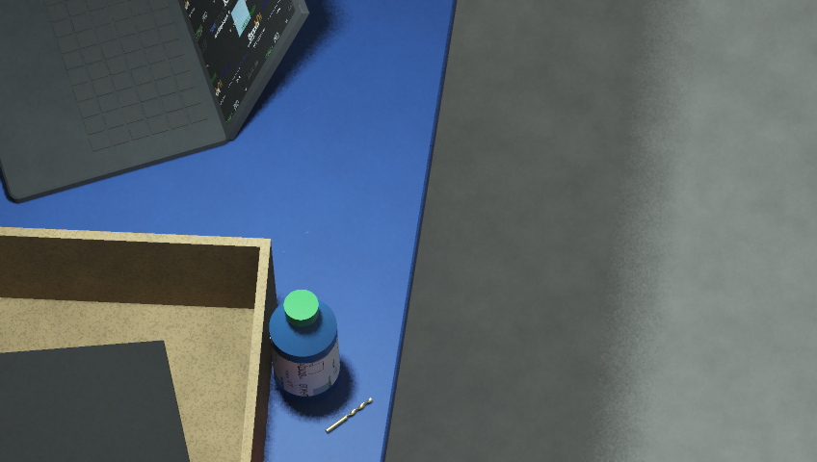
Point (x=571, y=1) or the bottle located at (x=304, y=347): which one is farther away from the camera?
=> Point (x=571, y=1).
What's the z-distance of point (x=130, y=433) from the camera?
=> 2.90 metres.
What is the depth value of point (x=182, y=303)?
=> 3.04 metres.
